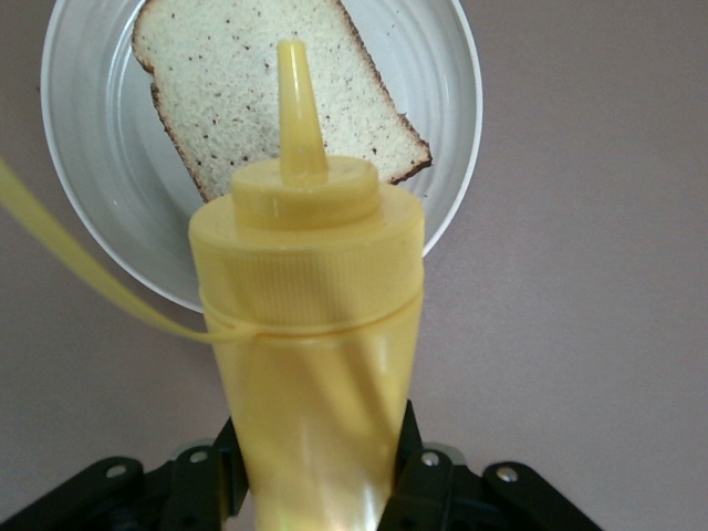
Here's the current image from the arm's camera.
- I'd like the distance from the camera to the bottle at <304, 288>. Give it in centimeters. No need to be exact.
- 8 cm
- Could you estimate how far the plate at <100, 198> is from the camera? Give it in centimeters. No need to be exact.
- 20 cm
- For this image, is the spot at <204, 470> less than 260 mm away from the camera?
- yes
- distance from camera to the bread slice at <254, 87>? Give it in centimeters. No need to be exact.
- 20 cm
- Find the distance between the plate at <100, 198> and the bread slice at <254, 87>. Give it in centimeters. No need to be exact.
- 9 cm
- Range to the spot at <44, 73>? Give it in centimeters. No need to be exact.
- 19 cm
